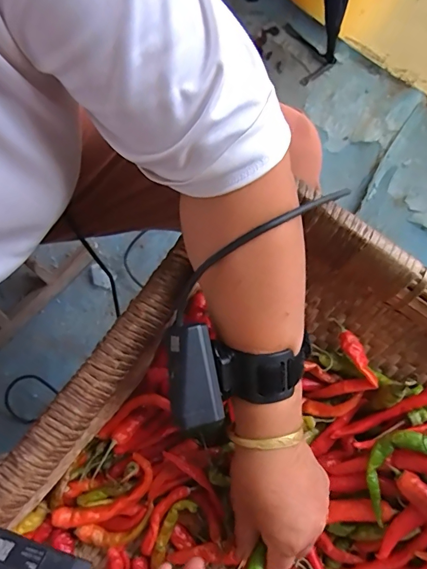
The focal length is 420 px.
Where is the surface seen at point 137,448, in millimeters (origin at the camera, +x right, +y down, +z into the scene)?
(-72, 154, 381)

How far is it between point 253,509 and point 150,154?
251mm

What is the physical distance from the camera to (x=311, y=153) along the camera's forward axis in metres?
0.352

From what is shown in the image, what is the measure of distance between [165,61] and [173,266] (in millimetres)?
145

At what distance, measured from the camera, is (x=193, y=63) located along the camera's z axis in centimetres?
21.2

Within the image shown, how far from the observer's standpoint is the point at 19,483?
0.939ft

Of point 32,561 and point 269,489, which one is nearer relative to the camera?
point 32,561

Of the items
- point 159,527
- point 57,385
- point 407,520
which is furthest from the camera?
point 57,385

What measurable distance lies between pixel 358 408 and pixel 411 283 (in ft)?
0.403

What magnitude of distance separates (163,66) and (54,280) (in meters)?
0.594

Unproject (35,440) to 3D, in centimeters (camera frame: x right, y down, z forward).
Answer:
(-12.8, 11.2, 29.2)

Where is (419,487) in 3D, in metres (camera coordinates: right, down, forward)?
(0.159, 0.157, 0.315)

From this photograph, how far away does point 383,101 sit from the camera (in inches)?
33.92

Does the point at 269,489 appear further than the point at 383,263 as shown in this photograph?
No

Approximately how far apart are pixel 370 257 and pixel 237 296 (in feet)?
0.399

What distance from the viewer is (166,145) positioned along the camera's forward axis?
9.09 inches

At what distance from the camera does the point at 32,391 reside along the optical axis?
68.9 cm

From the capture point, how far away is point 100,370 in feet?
0.993

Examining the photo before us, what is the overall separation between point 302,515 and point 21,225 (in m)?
0.278

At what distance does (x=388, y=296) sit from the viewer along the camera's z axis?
0.343 m

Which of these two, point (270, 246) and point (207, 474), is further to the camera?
point (207, 474)

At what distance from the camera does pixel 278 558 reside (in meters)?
0.290

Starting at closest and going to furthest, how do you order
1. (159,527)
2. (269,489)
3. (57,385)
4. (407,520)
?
1. (269,489)
2. (407,520)
3. (159,527)
4. (57,385)
